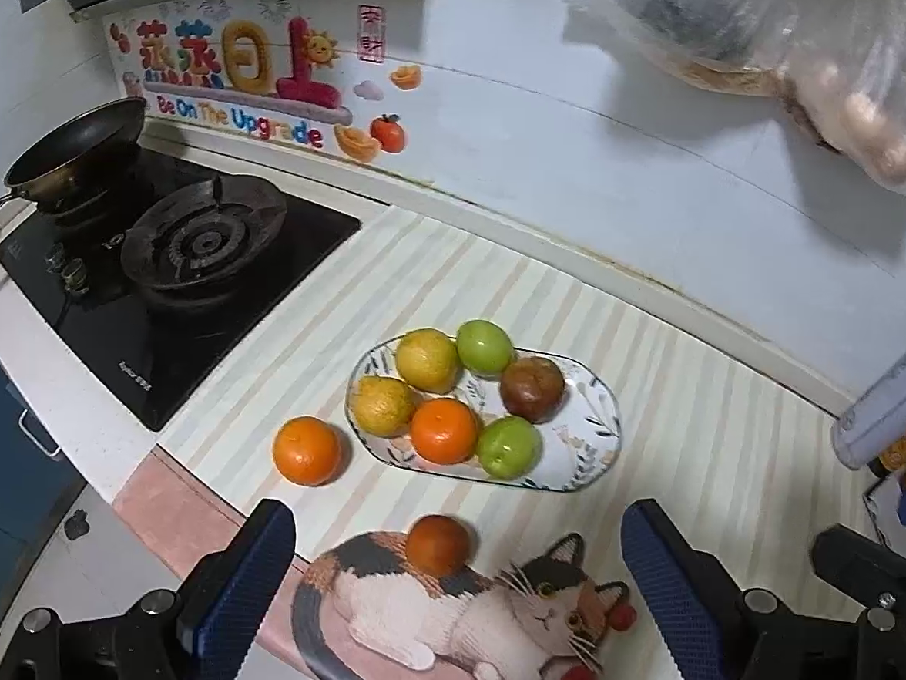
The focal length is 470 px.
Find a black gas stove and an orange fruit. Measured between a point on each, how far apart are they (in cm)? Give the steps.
Black gas stove: pixel (150, 274), depth ≈ 52.9 cm
Orange fruit: pixel (304, 446), depth ≈ 40.5 cm
Gap across the image ≈ 33.7 cm
Depth gap = 52.9 - 40.5 = 12.4 cm
Total distance = sqrt(gap across the image^2 + depth gap^2) = sqrt(33.7^2 + 12.4^2) = 35.9 cm
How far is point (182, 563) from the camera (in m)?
0.37
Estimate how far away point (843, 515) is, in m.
0.45
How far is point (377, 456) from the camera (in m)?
0.43
